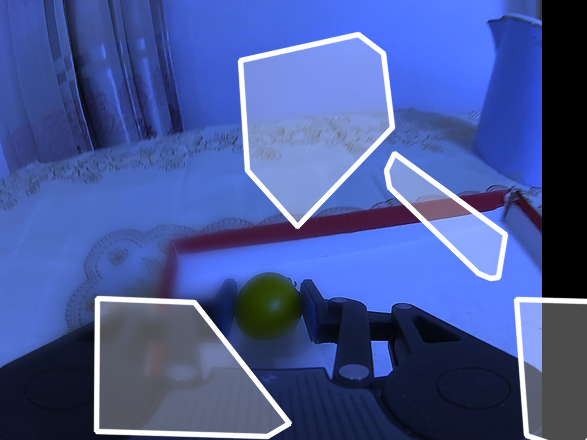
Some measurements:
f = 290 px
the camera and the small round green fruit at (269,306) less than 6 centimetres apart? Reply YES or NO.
NO
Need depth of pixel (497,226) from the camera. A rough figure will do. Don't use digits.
Twenty-three centimetres
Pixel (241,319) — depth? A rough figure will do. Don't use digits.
Thirteen centimetres
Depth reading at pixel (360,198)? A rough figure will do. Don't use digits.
Twenty-eight centimetres
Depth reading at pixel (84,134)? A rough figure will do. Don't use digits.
Sixty-two centimetres
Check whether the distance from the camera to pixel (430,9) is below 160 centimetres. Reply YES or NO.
YES
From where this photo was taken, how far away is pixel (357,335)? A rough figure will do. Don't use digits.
Eight centimetres
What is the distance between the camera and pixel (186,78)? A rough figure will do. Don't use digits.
One hundred three centimetres
